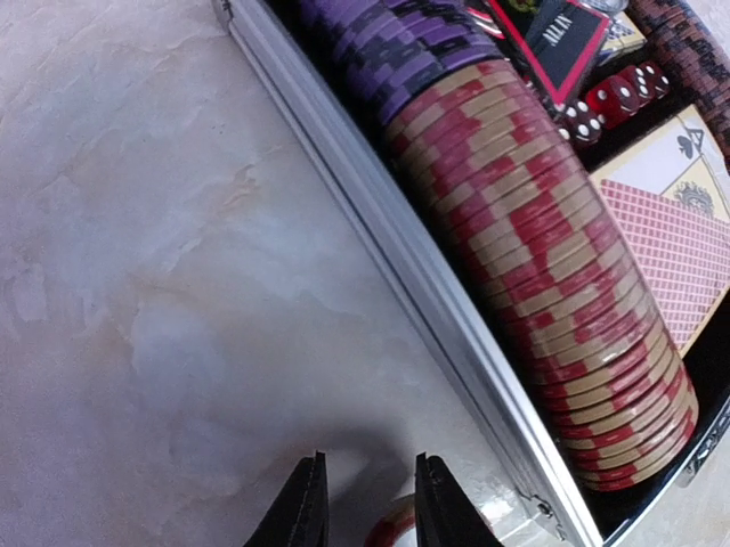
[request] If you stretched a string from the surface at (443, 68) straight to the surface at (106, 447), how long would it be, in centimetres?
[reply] 12.6cm
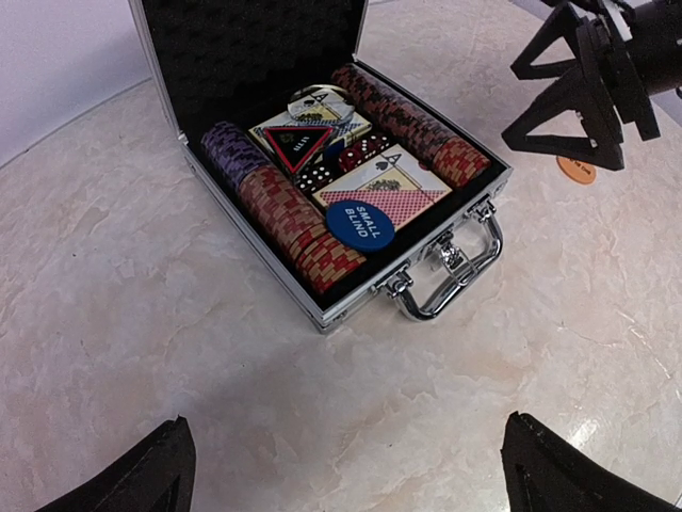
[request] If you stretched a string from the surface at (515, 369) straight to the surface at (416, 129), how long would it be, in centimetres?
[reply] 20.4cm
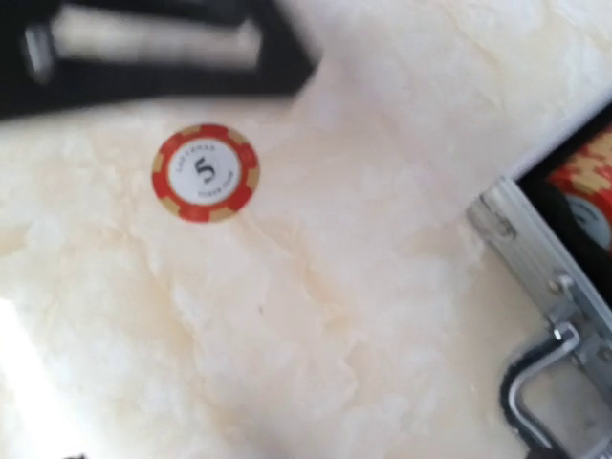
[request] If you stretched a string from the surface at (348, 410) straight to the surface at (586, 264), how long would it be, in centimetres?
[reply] 9.3cm
